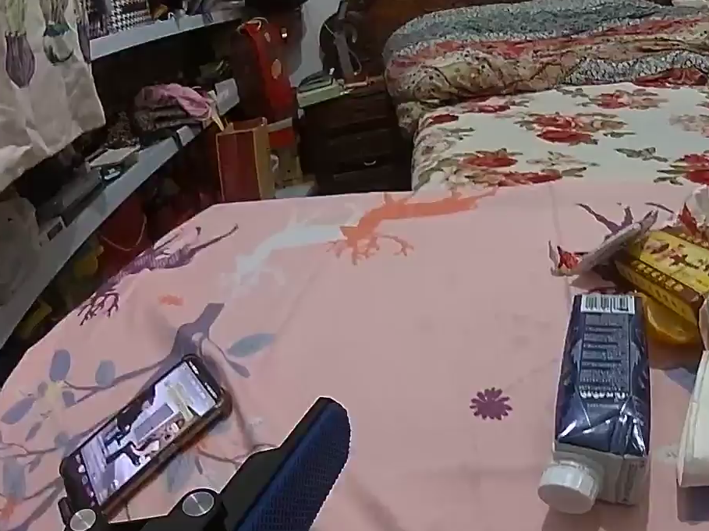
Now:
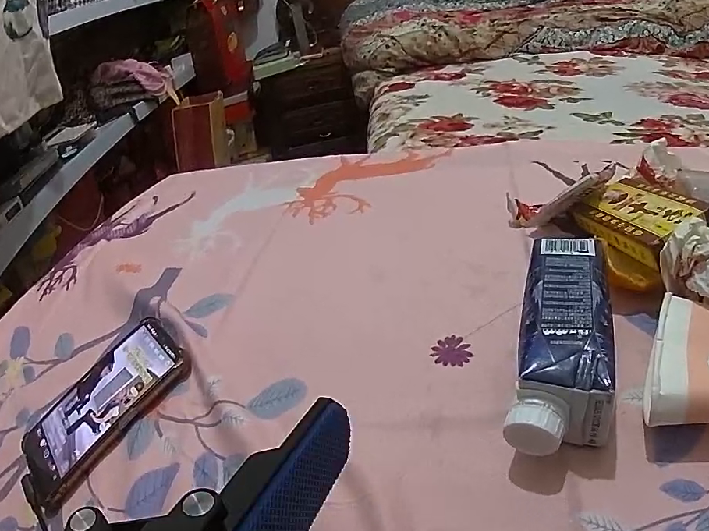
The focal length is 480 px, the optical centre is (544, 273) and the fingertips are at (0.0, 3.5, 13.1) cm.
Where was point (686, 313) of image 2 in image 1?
out of view
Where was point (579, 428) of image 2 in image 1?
[613, 488]
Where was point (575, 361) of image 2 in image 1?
[611, 424]
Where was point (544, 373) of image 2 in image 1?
[580, 437]
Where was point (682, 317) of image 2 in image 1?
out of view
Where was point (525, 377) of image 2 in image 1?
[561, 439]
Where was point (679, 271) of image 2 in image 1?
out of view
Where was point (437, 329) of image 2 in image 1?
[477, 381]
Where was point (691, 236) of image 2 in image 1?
out of view
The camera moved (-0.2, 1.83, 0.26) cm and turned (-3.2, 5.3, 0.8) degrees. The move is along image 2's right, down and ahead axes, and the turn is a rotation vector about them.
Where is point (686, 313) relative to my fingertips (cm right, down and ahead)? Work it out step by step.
Same point in image 1: out of view, so can't triangulate
Estimated depth ≈ 26.2 cm
Right of the camera ≈ 8.0 cm
Down from the camera ≈ 2.3 cm
From the fingertips = (right, down, depth) − fingertips = (8.0, 2.3, 26.2) − (0.0, 3.5, 13.1) = (8.0, -1.2, 13.1) cm
If I closed now, would that point be between the fingertips? no
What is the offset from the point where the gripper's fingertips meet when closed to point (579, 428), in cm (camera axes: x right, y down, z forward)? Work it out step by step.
Same point in image 1: (613, 488)
Lens distortion: too large to triangulate
Estimated depth ≈ 22.1 cm
Right of the camera ≈ 1.6 cm
Down from the camera ≈ 7.4 cm
From the fingertips = (right, down, depth) − fingertips = (1.6, 7.4, 22.1) − (0.0, 3.5, 13.1) = (1.6, 3.9, 9.0) cm
If I closed now, would that point be between the fingertips? no
